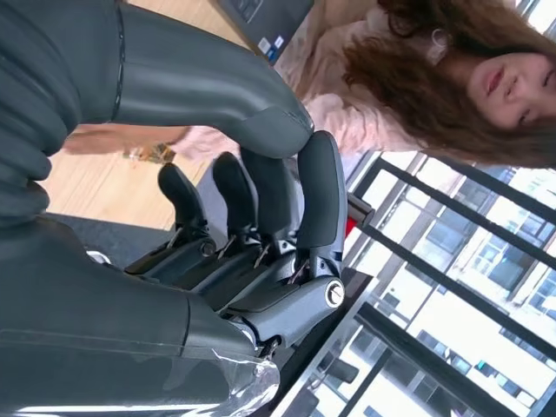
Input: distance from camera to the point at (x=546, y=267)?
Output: About 254 centimeters from the camera.
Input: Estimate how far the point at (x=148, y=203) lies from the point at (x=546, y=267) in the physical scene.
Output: About 292 centimeters.
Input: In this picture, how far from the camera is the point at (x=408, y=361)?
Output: 284 centimeters or so.
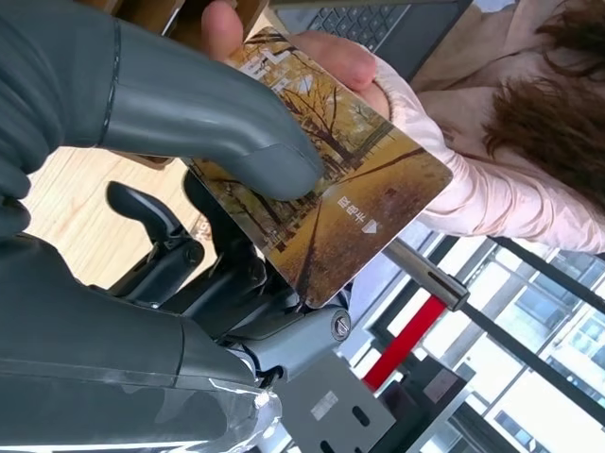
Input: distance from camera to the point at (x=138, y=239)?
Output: About 42 centimeters from the camera.
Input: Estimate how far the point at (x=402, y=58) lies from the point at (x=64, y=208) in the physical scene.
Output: About 42 centimeters.
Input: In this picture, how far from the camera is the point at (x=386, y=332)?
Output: 302 centimeters or so.
